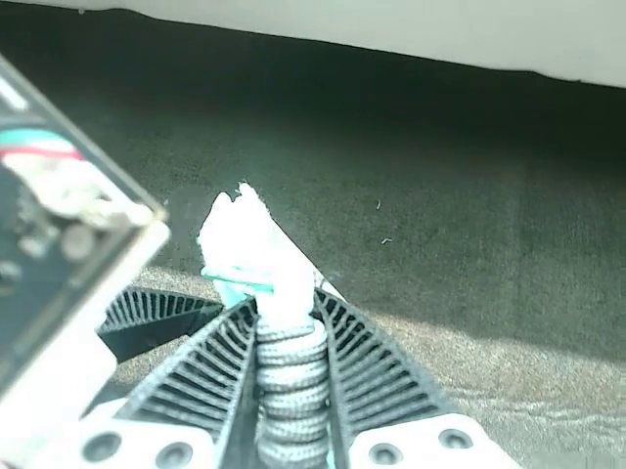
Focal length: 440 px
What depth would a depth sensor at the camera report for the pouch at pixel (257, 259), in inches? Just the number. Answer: 4
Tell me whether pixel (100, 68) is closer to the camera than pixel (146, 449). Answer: no
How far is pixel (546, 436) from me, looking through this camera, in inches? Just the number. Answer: 12
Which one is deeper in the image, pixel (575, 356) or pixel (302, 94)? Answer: pixel (302, 94)
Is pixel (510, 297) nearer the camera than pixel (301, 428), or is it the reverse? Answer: pixel (301, 428)
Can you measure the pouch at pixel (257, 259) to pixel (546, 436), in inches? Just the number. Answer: 12
